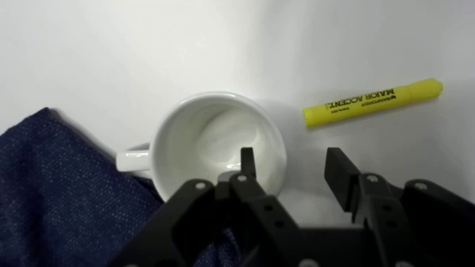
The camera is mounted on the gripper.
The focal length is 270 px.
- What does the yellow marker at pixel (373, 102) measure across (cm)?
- ~1.7 cm
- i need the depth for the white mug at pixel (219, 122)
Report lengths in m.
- ~0.265 m
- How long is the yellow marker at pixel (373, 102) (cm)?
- ~12.1 cm
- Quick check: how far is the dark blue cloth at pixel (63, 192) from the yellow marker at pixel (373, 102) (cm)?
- ~29.4 cm
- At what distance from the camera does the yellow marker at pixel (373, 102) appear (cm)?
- ~23.7 cm
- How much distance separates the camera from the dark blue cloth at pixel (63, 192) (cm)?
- ~25.6 cm
